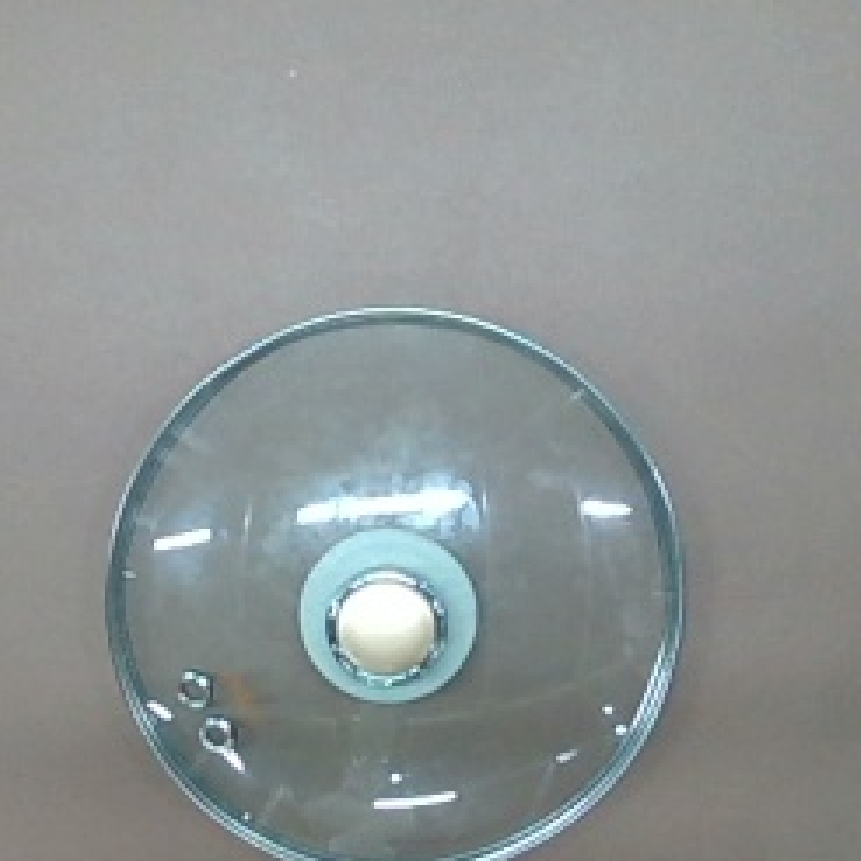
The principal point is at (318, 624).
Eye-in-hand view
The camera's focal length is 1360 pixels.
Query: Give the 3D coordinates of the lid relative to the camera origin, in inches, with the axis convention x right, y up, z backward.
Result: (1.2, 0.5, -21.0)
